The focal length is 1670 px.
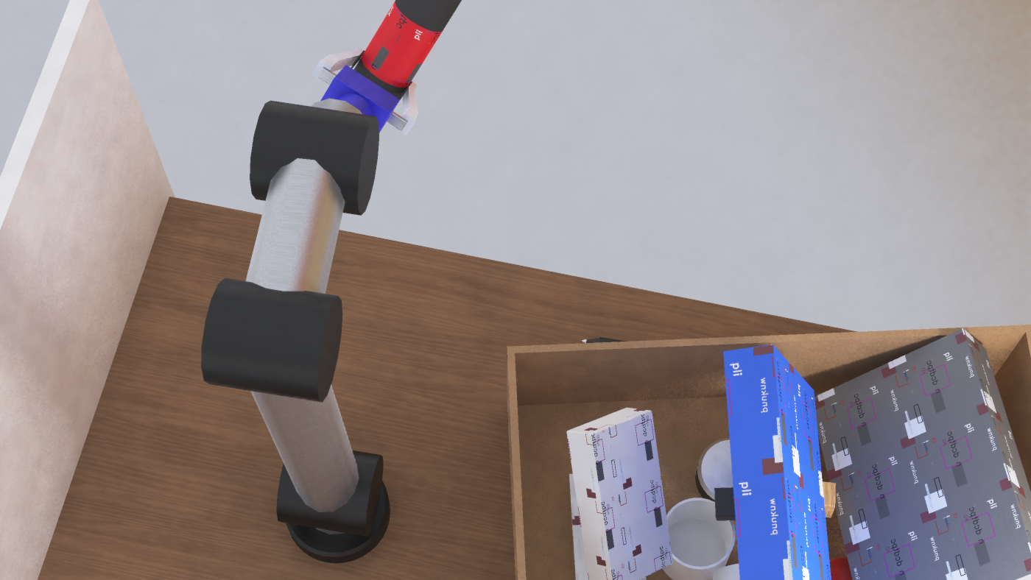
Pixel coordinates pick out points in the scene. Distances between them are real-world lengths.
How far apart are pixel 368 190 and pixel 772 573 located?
547 millimetres

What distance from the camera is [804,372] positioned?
78.17 inches

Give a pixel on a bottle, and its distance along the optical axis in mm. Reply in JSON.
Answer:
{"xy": [404, 42], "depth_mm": 1779}

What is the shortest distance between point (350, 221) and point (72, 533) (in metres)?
1.092

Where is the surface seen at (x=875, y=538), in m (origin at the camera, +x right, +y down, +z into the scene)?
(0.396, 0.274, 1.838)

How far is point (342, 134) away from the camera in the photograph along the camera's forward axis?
153.2 centimetres

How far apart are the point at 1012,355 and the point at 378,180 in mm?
1358

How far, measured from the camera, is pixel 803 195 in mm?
2985

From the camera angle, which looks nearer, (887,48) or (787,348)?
(787,348)

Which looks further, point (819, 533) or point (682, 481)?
point (682, 481)

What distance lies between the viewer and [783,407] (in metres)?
1.719

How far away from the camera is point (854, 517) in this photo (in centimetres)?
186.6

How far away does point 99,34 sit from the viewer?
71.08 inches

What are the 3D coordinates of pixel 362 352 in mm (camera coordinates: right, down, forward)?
(-190, 78, 2073)

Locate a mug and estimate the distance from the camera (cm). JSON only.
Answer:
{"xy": [697, 540], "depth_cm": 195.4}

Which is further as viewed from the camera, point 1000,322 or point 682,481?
point 1000,322

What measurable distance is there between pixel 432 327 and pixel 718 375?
1.197 ft

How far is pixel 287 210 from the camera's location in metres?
1.495

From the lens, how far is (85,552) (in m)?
1.965
